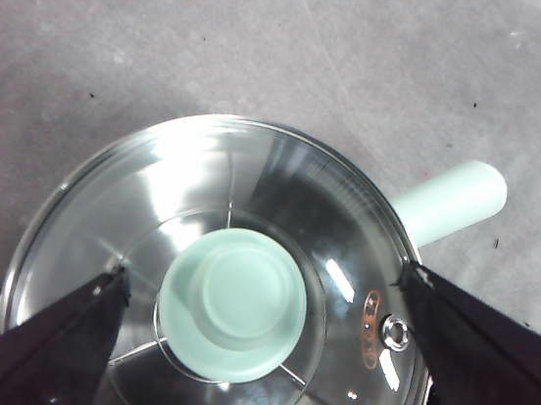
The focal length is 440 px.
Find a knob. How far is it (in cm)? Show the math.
Position in the image: (232, 302)
Endpoints: (179, 360), (287, 252)
Size in pixels = sqrt((287 - 179)^2 + (360 - 252)^2) = 153 px
Physical size ≈ 4.8 cm
Distance from the camera = focal length * physical size / size in pixels = 440 * 4.8 / 153 = 13.8 cm
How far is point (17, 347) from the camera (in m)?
0.082
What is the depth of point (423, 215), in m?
0.225
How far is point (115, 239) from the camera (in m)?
0.184
